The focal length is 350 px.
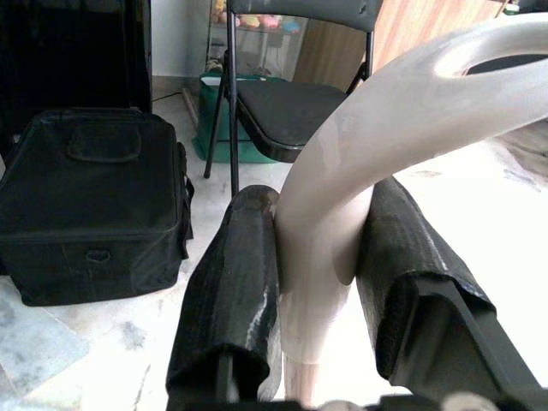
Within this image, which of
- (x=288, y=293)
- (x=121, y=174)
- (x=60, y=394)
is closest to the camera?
(x=288, y=293)

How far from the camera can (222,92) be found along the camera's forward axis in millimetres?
960

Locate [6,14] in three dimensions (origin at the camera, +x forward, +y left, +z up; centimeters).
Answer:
(86.6, 67.5, 45.9)

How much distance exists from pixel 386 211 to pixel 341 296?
0.030 meters

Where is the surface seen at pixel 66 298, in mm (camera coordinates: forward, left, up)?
(797, 489, -235)

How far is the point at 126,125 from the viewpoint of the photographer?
100.6 cm

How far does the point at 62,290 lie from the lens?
0.778 meters

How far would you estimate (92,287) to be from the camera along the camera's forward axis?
2.596 ft

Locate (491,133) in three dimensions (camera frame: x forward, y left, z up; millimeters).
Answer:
(72, -45, 14)

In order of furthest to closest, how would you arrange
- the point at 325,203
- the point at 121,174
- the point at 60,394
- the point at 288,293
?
the point at 121,174 → the point at 60,394 → the point at 288,293 → the point at 325,203

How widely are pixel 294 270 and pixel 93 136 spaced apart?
100.6 cm

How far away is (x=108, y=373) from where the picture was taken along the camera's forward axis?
723 millimetres

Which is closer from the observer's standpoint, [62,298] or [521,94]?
[521,94]

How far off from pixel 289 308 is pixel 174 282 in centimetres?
86.9

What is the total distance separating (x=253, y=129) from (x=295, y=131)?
3.99 inches

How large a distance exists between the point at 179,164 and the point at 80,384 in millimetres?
540

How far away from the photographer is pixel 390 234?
2.56 inches

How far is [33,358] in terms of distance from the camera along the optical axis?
720mm

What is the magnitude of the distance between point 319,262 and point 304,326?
0.029 meters

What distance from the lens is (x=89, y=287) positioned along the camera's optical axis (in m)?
0.788

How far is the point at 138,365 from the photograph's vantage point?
2.449ft

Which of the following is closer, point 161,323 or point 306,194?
point 306,194

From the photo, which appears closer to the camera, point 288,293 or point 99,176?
point 288,293
